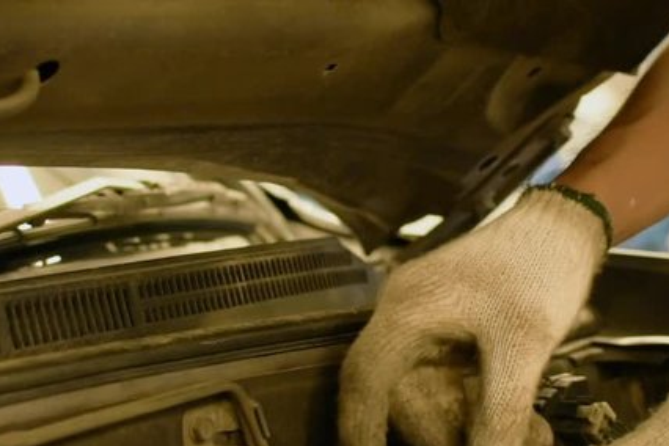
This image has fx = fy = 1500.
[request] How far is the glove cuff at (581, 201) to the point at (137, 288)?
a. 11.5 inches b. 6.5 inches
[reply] a. 11.5 inches
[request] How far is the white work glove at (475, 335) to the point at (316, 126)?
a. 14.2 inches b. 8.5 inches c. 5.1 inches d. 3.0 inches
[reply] b. 8.5 inches
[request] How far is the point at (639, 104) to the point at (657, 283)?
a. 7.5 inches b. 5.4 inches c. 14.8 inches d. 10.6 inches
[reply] a. 7.5 inches
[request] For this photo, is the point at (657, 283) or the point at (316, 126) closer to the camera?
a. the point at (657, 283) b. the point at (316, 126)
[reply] b. the point at (316, 126)
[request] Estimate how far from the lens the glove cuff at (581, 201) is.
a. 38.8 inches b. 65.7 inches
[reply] a. 38.8 inches
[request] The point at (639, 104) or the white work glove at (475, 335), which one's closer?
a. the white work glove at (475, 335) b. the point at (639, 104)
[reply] a. the white work glove at (475, 335)
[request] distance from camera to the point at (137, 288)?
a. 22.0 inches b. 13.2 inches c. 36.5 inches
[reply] c. 36.5 inches
